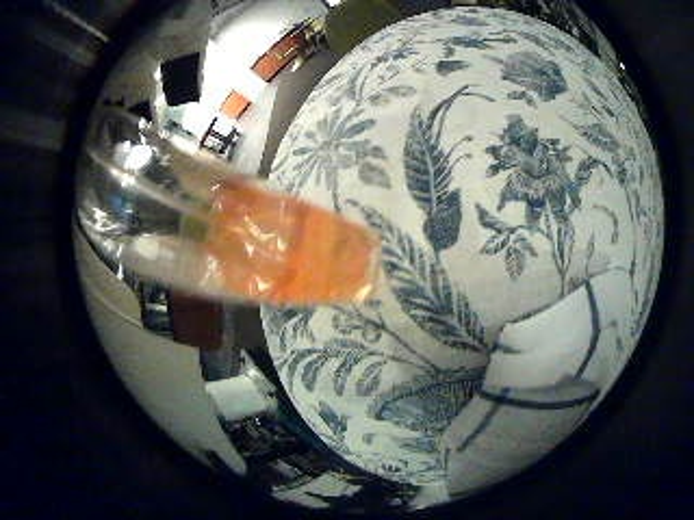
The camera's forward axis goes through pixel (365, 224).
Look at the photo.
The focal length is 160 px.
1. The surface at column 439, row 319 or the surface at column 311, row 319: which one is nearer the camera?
the surface at column 439, row 319
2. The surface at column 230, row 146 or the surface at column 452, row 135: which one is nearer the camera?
the surface at column 452, row 135
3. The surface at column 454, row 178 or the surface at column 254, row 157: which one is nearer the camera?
the surface at column 454, row 178
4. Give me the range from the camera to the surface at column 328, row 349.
4.0 in
